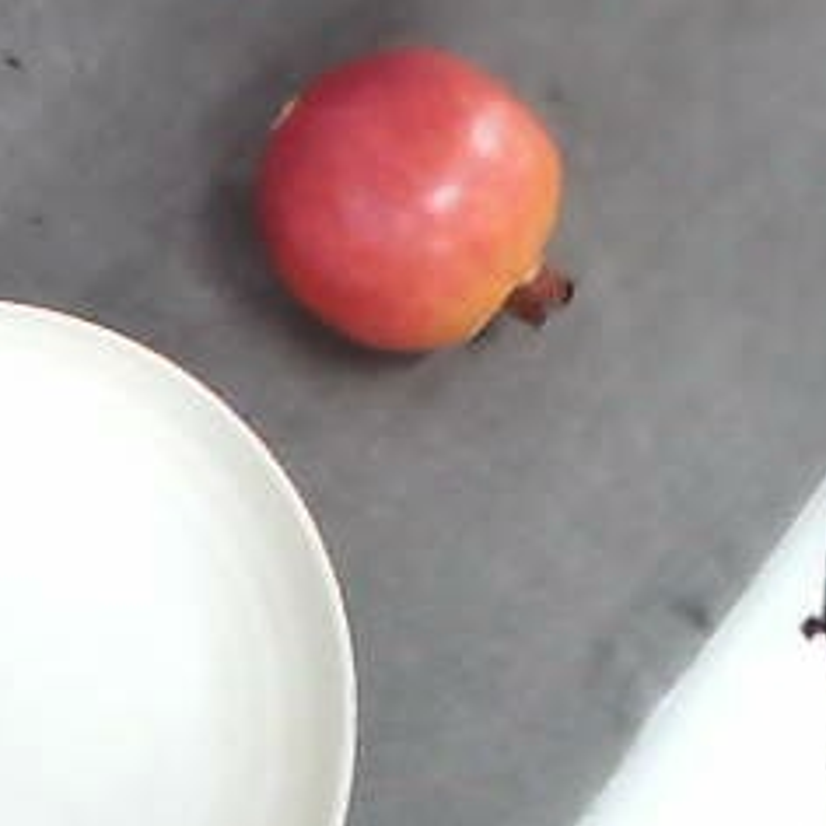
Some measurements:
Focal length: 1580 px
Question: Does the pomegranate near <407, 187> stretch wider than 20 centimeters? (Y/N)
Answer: N.

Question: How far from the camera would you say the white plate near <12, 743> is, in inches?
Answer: ~15.2 inches.

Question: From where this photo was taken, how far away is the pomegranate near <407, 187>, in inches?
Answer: ~15.8 inches.

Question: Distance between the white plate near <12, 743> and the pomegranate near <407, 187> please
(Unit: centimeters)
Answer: ~16.7 centimeters.

